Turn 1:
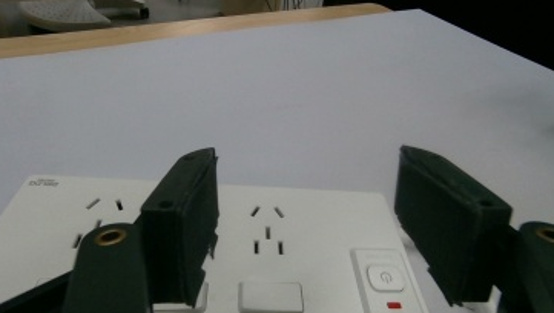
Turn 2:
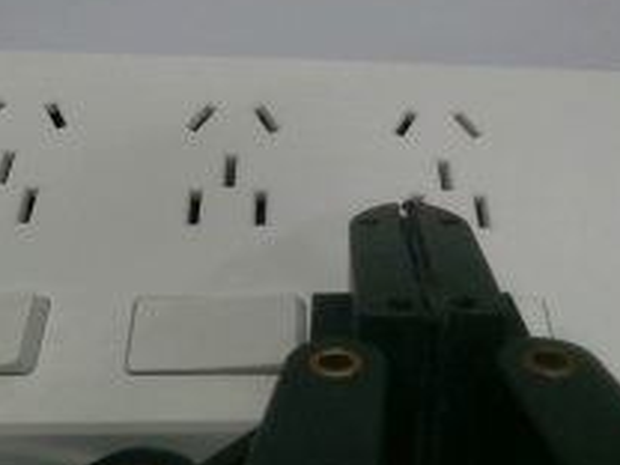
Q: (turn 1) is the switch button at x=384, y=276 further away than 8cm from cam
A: Yep.
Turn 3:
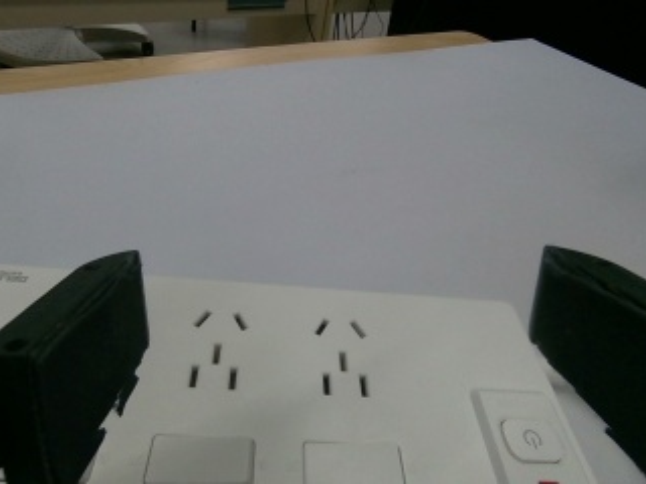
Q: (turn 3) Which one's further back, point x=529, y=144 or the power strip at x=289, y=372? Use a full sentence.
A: Depth comparison of point x=529, y=144 and the power strip at x=289, y=372: the farther is point x=529, y=144.
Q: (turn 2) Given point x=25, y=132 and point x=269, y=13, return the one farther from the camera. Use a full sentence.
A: Of point x=25, y=132 and point x=269, y=13, the more distant from the viewpoint is point x=269, y=13.
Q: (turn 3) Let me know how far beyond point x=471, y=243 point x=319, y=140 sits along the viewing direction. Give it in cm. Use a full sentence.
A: Point x=319, y=140 is farther from the camera than point x=471, y=243 by 6.0cm.
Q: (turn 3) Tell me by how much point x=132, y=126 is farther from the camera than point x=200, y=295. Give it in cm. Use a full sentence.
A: The additional distance from the camera to point x=132, y=126, beyond point x=200, y=295, is 12.7cm.
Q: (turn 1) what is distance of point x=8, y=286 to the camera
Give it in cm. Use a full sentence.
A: Point x=8, y=286 appears at a camera distance of 14.1cm.
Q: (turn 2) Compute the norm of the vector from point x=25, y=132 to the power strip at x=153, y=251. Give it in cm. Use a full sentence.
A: Taking depth into account, point x=25, y=132 and the power strip at x=153, y=251 are 4.1cm apart.
